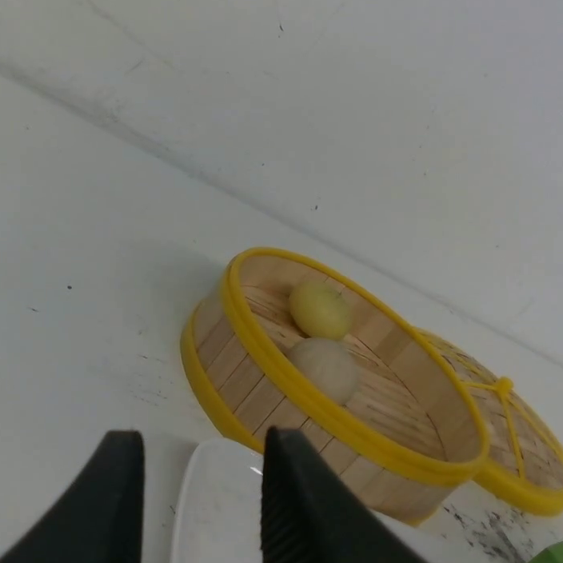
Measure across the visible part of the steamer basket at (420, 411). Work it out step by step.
Physical span ≈ 22.2 cm
Opposite edges: (195, 311), (485, 454)
Apparent span = √((485 - 195)² + (454 - 311)²) = 323 px
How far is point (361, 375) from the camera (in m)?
0.582
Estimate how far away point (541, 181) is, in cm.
86.7
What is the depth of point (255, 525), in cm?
40.2
